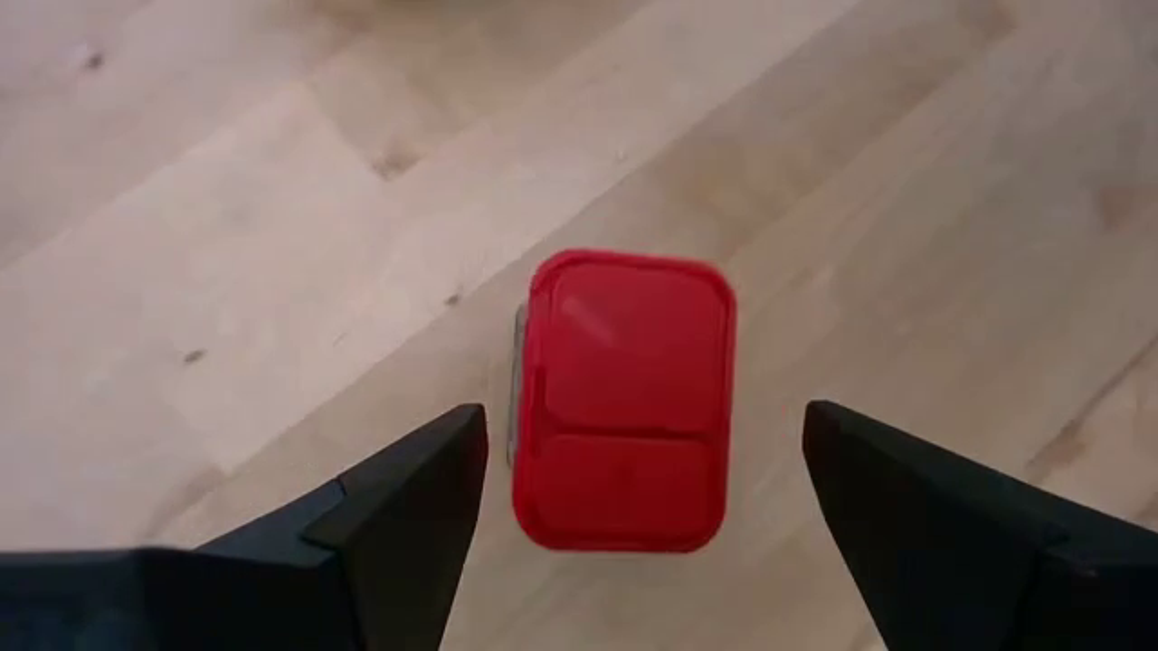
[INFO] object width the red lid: 4.7cm
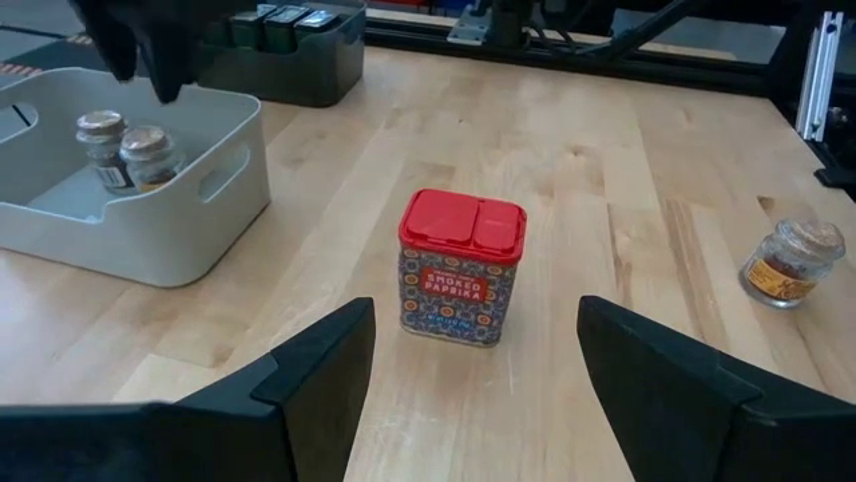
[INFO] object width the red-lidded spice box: 6.2cm
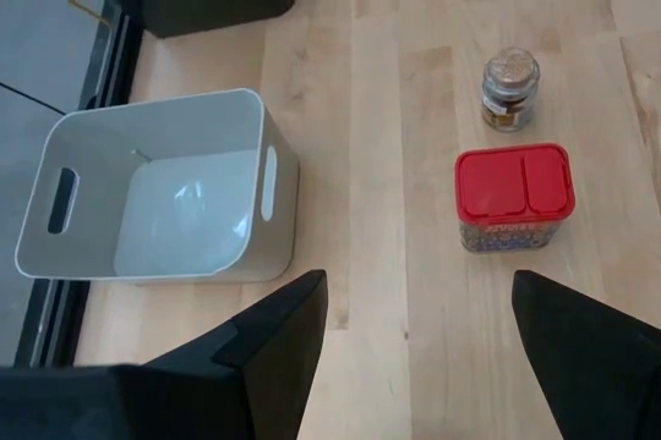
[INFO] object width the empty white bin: 20.4cm
